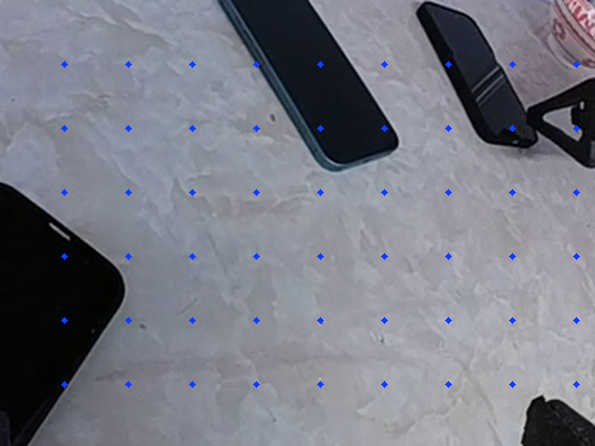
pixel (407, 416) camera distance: 29 centimeters
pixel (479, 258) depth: 38 centimeters
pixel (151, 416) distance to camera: 22 centimeters
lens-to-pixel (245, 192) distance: 31 centimeters
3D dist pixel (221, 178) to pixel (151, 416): 13 centimeters
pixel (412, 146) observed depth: 40 centimeters
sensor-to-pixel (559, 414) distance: 9 centimeters
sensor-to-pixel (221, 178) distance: 30 centimeters
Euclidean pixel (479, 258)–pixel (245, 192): 17 centimeters
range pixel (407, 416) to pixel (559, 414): 21 centimeters
